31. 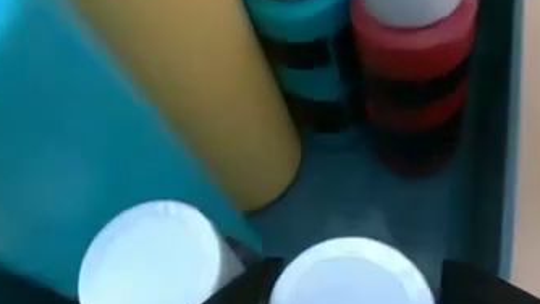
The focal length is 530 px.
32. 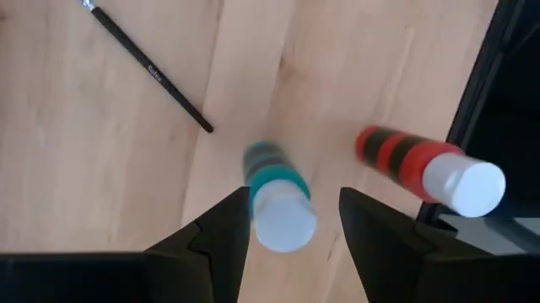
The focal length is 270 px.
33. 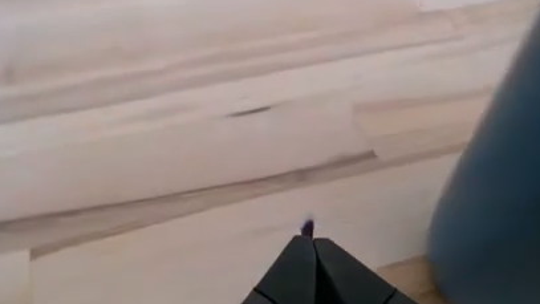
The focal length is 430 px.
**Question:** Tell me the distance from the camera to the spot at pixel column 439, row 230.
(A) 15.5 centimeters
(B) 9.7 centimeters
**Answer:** A

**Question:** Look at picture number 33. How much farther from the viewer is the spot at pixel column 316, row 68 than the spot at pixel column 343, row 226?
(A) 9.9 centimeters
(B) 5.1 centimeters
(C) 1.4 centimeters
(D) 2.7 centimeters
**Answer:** B

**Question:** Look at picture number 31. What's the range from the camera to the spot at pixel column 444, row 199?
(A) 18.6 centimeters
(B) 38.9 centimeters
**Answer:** A

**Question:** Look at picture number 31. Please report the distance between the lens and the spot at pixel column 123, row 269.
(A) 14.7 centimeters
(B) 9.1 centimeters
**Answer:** B

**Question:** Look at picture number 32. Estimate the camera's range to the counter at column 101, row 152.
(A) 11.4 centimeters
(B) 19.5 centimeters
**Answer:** B

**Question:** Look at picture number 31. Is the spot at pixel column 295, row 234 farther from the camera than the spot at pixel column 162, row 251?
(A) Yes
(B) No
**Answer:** A

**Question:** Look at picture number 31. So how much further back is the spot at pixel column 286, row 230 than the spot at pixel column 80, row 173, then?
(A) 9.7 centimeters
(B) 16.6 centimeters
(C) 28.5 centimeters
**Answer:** A

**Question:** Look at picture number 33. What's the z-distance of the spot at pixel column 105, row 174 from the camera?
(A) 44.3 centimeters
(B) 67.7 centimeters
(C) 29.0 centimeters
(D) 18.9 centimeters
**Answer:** D

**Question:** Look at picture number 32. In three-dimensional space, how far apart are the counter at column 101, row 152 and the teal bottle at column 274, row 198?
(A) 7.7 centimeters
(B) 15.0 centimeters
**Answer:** B

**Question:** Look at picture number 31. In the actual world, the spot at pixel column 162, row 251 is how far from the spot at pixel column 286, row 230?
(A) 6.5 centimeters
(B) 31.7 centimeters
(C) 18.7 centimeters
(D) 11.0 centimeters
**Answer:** D

